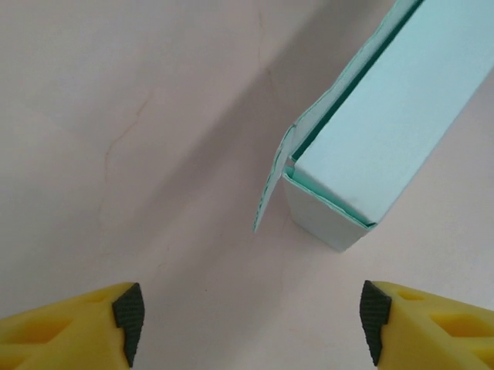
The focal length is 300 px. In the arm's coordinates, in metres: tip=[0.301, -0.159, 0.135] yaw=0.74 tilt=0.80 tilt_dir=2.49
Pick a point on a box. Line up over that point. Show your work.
Box: at (386, 116)
Spot straight below the gripper: (285, 294)
Offset right in the picture: about 0.053 m
Offset up in the picture: about 0.067 m
Picture right, in the arm's axes = (cos(yaw), sin(yaw)) = (cos(0.74), sin(0.74)) = (0.738, 0.674)
Picture up, in the arm's axes = (-sin(yaw), cos(yaw)) = (-0.674, 0.738)
Move = offset right * picture right + offset up * picture up = 0.053 * (0.738, 0.674) + 0.067 * (-0.674, 0.738) = (-0.006, 0.085) m
Target = tip + move = (0.301, -0.159) + (-0.006, 0.085) = (0.295, -0.074) m
Distance to move = sqrt((-0.006)^2 + 0.085^2) = 0.085 m
Lined up already (within 0.02 m)? 0.085 >= 0.02, so no
